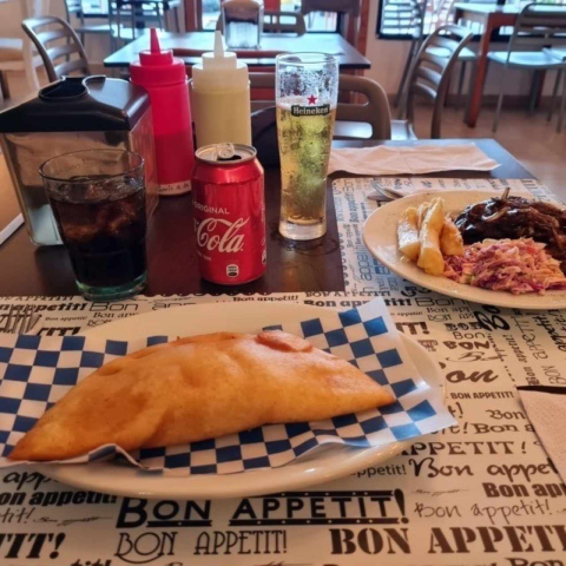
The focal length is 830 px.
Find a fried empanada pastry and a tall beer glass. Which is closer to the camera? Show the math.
Fried empanada pastry: pixel (201, 395), depth ≈ 56.0 cm
Tall beer glass: pixel (305, 138), depth ≈ 78.7 cm
Comparison: 56.0 < 78.7
Answer: fried empanada pastry
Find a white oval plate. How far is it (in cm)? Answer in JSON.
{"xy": [247, 480], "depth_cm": 52.6}
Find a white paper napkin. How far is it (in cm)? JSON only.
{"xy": [410, 160], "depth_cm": 103.5}
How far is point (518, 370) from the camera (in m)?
0.641
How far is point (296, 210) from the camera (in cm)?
82.5
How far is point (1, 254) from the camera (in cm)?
79.4
